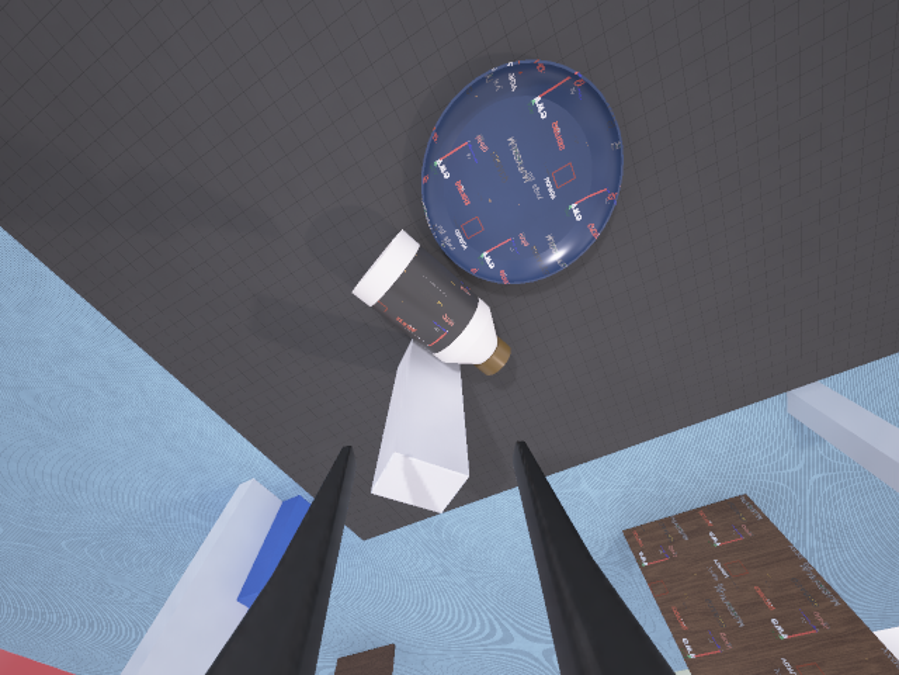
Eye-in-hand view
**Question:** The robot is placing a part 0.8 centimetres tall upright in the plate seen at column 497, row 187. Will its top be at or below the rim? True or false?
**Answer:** true

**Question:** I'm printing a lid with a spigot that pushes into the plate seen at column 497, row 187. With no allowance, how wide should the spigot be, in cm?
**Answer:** 12.9 centimetres

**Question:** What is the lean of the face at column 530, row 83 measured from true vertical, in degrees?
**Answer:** 57 deg

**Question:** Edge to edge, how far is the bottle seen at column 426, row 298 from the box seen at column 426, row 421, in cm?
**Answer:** 0.8 centimetres

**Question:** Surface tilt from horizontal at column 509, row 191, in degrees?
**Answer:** 0 deg

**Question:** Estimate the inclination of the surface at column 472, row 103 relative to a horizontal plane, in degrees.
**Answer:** 35 deg

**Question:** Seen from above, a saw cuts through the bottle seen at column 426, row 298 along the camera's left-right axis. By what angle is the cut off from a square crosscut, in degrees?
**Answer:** 45 deg

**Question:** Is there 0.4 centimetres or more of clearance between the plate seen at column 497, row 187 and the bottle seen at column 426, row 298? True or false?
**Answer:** true

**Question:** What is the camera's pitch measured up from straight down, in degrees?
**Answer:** 28 deg

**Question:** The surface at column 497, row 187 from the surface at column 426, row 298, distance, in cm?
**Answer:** 9.4 centimetres

